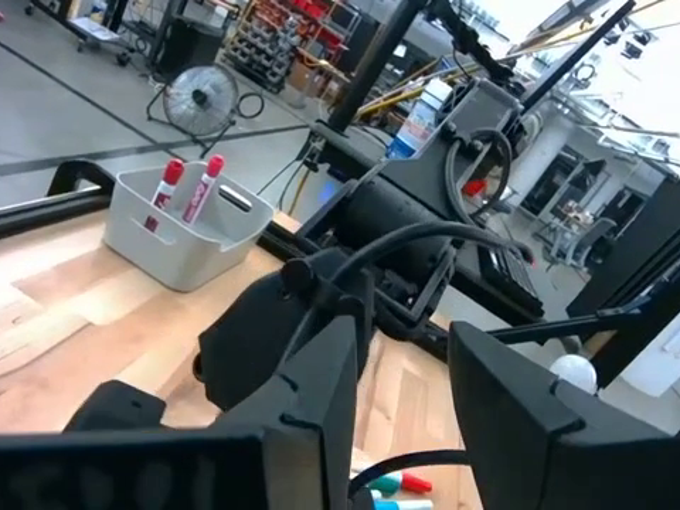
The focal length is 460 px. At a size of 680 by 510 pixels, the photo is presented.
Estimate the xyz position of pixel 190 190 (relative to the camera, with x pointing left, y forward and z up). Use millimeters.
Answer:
(204, 645, 89)

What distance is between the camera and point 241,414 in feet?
0.212

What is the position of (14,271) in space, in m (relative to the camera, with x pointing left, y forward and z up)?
(0.300, 0.440, -0.015)

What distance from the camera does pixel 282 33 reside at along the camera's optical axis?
15.704 ft

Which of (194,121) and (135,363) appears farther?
(194,121)

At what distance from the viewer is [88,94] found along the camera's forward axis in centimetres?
320.2

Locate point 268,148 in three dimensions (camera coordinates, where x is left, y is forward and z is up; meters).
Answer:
(0.639, 4.203, 0.966)

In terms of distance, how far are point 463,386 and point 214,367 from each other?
0.376 feet

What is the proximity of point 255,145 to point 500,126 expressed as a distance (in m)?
3.923

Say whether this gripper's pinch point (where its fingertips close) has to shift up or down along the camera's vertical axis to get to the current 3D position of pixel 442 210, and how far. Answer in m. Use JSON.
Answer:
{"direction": "up", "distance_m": 0.048}

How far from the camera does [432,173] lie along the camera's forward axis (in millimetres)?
299

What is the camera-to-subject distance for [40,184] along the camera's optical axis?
2099mm

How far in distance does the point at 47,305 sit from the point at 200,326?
0.467ft

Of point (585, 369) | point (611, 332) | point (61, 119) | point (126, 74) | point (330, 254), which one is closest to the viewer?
point (330, 254)

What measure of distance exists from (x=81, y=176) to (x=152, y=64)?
4028 mm

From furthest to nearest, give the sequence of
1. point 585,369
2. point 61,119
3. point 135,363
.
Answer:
point 61,119 → point 585,369 → point 135,363

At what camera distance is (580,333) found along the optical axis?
667 mm

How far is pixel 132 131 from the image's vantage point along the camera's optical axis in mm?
3068

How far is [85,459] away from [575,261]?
505.8 cm

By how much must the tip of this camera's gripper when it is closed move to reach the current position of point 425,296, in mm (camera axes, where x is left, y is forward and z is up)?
(-29, 135, -2)

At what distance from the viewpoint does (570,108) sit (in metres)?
4.333

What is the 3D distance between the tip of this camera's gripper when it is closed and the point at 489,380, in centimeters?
3.1

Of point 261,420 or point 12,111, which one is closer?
point 261,420

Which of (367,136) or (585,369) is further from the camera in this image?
(367,136)

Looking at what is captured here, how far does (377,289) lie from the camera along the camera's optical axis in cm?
23.5

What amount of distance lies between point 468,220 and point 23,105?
10.014 ft

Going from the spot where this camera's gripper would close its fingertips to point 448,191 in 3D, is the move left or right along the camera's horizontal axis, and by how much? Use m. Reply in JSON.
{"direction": "right", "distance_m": 0.053}
